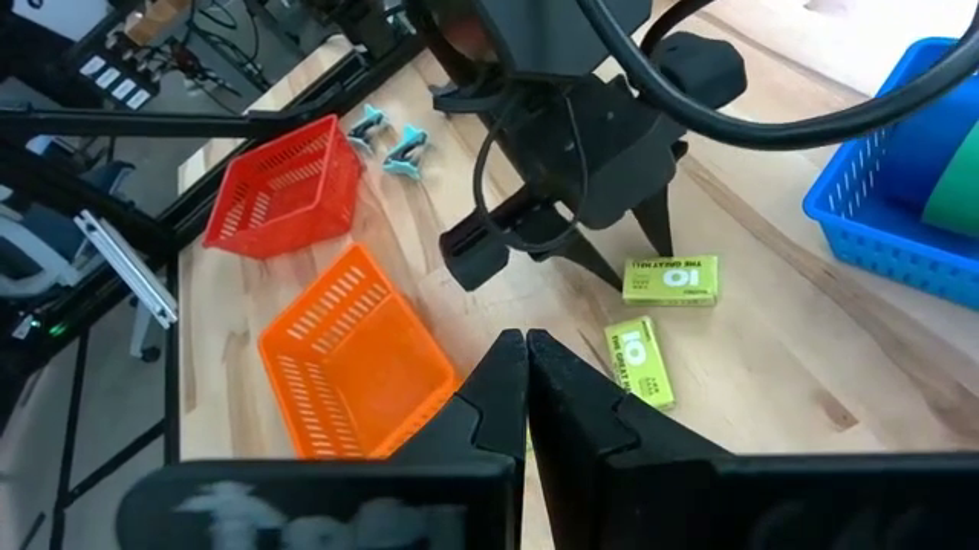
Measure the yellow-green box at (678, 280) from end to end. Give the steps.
True size ≈ 5.3 cm
Endpoints: (624, 280), (718, 280)
Apparent size = 718 − 624 = 94 px
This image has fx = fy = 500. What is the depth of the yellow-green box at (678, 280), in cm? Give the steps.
Distance = focal length × true size ÷ apparent size = 500 × 5.3 ÷ 94 = 28.2 cm
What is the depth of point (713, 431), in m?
0.262
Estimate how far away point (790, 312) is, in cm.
26.9
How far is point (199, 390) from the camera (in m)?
0.478
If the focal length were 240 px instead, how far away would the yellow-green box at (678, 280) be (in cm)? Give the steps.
Distance = focal length × true size ÷ apparent size = 240 × 5.3 ÷ 94 = 13.5 cm
